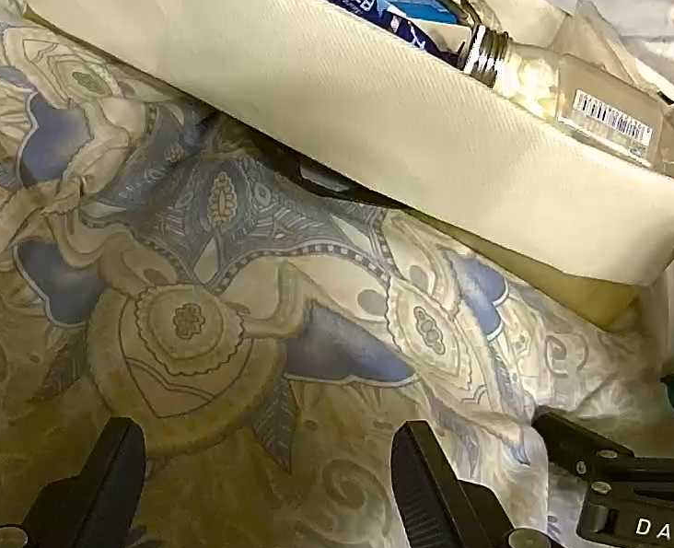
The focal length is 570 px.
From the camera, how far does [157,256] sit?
0.591 feet

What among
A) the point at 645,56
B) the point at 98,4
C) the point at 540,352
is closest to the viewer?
the point at 98,4

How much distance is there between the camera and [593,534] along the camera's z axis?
154 millimetres

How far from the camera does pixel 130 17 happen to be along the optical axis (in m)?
0.181

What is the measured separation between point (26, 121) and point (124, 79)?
0.059 meters

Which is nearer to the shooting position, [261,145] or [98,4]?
[98,4]

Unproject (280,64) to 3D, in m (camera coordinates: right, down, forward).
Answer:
(-0.018, -0.069, 0.177)

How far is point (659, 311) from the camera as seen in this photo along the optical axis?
26.0 cm

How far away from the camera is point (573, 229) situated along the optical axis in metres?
0.193

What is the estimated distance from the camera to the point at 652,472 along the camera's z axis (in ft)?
0.511

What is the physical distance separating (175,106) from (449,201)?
0.424ft

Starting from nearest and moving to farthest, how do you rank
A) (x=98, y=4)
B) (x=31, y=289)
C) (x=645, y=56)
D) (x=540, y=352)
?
(x=31, y=289) < (x=98, y=4) < (x=540, y=352) < (x=645, y=56)

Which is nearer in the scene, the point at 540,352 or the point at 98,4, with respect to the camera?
the point at 98,4

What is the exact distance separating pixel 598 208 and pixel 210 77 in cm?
14.4

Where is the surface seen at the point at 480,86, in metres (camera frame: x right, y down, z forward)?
(0.045, -0.057, 0.163)

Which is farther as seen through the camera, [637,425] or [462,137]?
[637,425]

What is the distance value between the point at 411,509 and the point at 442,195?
0.405ft

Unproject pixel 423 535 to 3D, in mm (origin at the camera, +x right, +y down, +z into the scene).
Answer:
(17, 48, 97)

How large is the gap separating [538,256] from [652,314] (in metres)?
0.101

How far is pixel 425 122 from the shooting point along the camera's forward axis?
17.9cm

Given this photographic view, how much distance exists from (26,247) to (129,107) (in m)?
0.091

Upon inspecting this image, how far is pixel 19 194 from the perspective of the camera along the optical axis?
0.171 metres

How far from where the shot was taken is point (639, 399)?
0.225 m
